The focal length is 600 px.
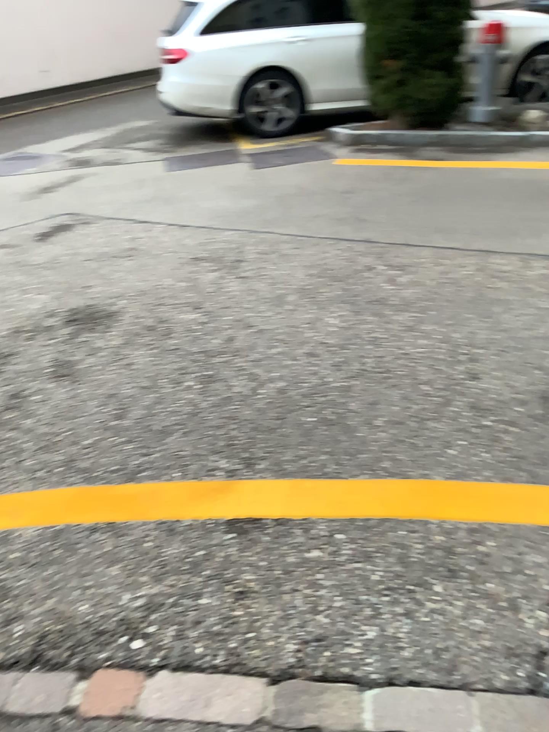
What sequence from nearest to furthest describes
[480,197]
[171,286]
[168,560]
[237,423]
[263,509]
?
1. [168,560]
2. [263,509]
3. [237,423]
4. [171,286]
5. [480,197]

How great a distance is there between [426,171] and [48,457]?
12.1ft

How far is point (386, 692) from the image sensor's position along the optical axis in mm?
1289

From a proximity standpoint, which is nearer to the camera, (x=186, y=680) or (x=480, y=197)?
(x=186, y=680)

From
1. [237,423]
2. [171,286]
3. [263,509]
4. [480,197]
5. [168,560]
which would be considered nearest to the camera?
[168,560]

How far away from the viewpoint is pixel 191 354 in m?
2.60

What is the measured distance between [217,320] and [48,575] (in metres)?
1.46

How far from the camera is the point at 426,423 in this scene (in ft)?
6.74

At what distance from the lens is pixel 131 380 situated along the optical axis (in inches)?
97.5

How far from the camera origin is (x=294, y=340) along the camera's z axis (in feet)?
8.59

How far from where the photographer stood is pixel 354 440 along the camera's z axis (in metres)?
2.02

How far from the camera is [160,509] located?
183 cm

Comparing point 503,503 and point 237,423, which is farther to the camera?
point 237,423

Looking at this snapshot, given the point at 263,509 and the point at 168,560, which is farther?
the point at 263,509

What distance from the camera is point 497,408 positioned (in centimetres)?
208

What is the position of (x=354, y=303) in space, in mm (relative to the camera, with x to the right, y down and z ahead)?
(384, -259, 2852)

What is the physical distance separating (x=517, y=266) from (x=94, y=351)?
2.09m

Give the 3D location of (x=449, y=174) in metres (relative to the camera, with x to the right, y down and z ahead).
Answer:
(1.32, -1.38, 4.53)

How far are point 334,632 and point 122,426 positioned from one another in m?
1.12

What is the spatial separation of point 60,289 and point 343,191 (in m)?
2.14

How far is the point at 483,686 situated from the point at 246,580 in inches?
24.1

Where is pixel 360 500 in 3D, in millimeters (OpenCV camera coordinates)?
(256, 419, 1779)

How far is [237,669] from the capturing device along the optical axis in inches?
54.1
